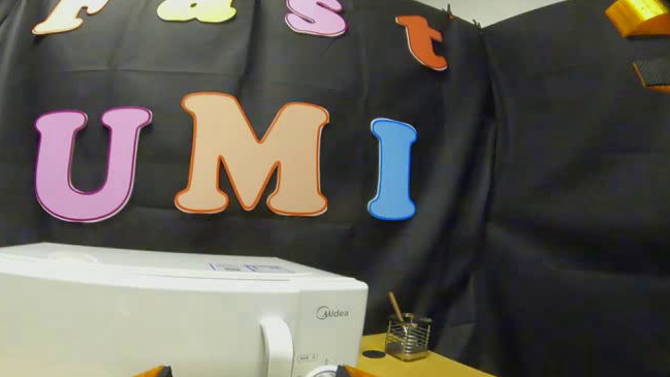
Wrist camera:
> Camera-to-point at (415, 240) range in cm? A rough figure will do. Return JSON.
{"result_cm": 85}
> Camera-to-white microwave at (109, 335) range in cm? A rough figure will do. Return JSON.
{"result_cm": 18}
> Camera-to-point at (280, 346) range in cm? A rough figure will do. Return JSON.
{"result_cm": 22}
